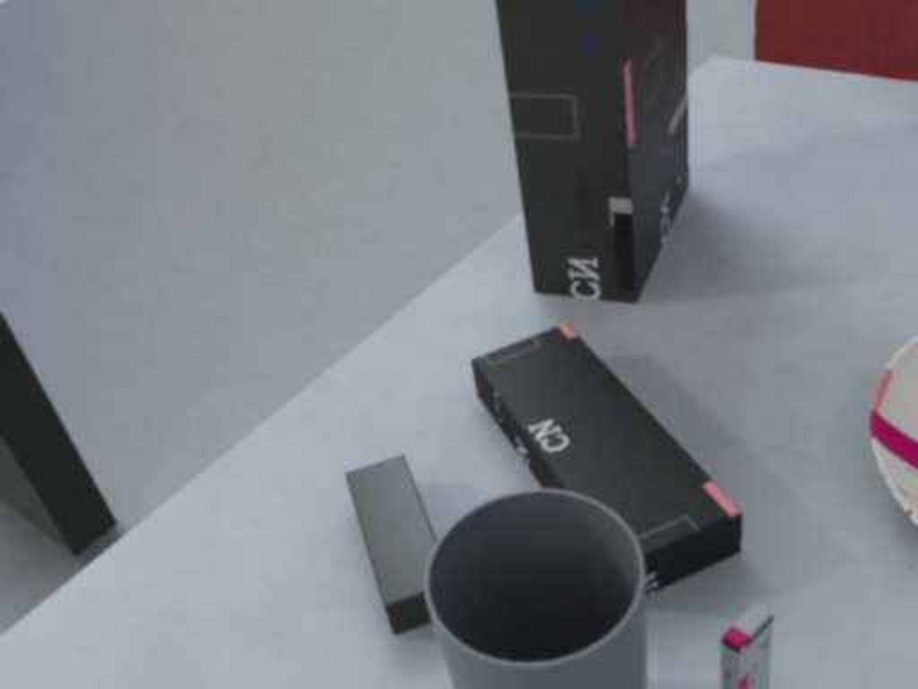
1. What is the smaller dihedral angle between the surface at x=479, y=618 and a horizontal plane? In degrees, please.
about 88°
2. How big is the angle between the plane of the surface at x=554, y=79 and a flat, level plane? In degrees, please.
about 90°
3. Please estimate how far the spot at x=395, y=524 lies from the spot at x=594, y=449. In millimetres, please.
about 86 mm
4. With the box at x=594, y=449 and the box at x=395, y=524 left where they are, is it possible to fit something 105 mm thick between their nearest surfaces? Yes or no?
no
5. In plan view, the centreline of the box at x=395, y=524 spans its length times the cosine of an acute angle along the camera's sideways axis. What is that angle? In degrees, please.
about 73°
